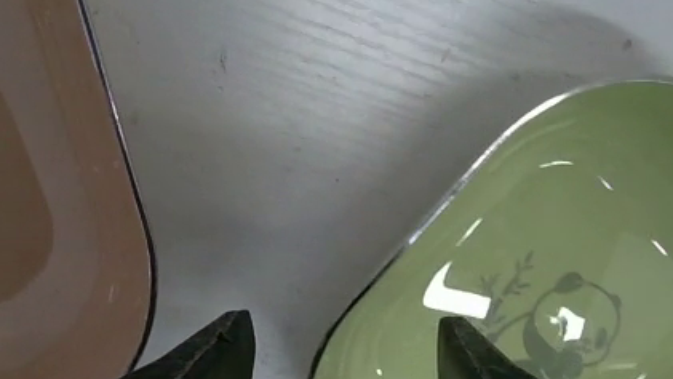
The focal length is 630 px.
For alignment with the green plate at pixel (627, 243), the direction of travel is right.
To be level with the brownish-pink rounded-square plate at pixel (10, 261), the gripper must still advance 0.8 inches.
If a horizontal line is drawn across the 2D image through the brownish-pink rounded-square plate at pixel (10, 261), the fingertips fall below it.
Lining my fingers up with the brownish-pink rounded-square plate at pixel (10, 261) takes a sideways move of 3.4 inches to the left.
